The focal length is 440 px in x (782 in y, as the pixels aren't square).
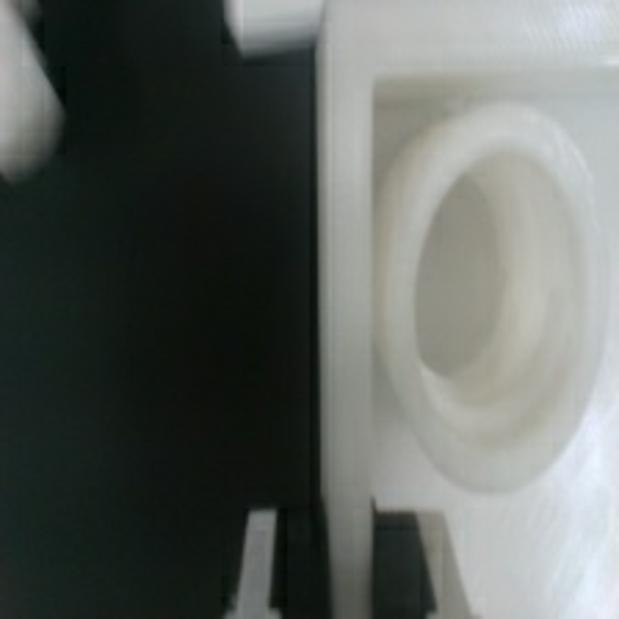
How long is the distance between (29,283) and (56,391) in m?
0.023

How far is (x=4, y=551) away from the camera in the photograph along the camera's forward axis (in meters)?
0.155

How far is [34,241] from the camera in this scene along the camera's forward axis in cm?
15.3

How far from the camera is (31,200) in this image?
0.501ft

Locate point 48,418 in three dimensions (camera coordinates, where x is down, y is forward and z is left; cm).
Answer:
(2.3, 15.5, 9.4)

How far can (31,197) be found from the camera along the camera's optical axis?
0.153 metres

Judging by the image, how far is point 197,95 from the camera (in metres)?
0.154

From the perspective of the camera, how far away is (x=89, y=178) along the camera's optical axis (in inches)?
6.04

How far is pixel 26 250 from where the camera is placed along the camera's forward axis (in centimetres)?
15.3

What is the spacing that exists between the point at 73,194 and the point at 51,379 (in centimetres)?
3.8

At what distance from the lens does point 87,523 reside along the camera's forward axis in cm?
15.7

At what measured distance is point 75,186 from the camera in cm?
15.3

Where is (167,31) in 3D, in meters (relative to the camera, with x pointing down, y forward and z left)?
(-0.053, 0.153, 0.051)

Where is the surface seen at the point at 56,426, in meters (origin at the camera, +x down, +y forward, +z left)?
(0.024, 0.155, 0.091)

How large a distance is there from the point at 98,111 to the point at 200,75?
0.119 ft

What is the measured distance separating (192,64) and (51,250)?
0.201ft
